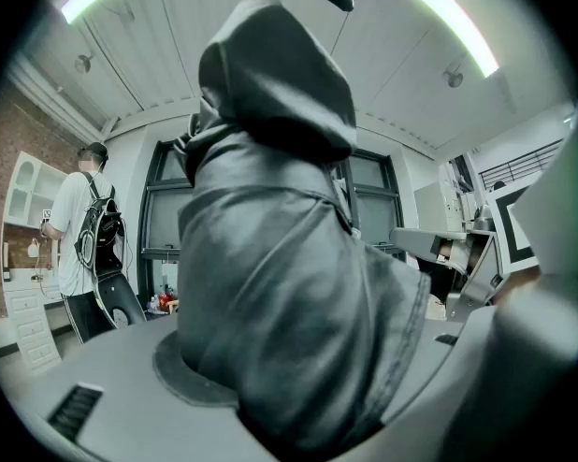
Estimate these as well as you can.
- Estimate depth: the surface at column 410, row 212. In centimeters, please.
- 163.3 centimeters
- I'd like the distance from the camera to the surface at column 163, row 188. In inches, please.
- 50.5 inches
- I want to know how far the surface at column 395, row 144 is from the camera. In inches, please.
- 65.9 inches
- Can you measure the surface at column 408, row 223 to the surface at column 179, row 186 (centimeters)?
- 296.7 centimeters
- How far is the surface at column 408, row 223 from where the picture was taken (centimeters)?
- 165.5 centimeters
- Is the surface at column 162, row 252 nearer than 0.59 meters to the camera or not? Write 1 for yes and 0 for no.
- 0
